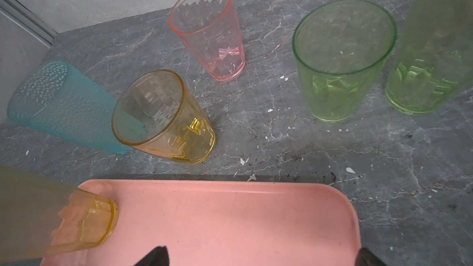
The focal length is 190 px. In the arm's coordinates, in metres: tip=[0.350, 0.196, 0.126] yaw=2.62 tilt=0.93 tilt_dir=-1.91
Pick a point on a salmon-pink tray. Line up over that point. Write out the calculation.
Salmon-pink tray: at (262, 244)
Going straight down, the gripper lands at: (286, 249)
Gap right in the picture ≈ -0.024 m
Gap up in the picture ≈ 0.004 m
Picture right, in the arm's axes = (cos(yaw), sin(yaw)) = (cos(2.62), sin(2.62)) = (-0.867, 0.498)
Picture up, in the arm's axes = (-sin(yaw), cos(yaw)) = (-0.498, -0.867)
Move = gap right * picture right + gap up * picture up = -0.024 * (-0.867, 0.498) + 0.004 * (-0.498, -0.867) = (0.019, -0.015) m
Goal = tip + move = (0.350, 0.196) + (0.019, -0.015) = (0.369, 0.181) m
Length of the move = sqrt(0.019^2 + (-0.015)^2) = 0.024 m
Lined up already (within 0.02 m)? 0.024 >= 0.02, so no
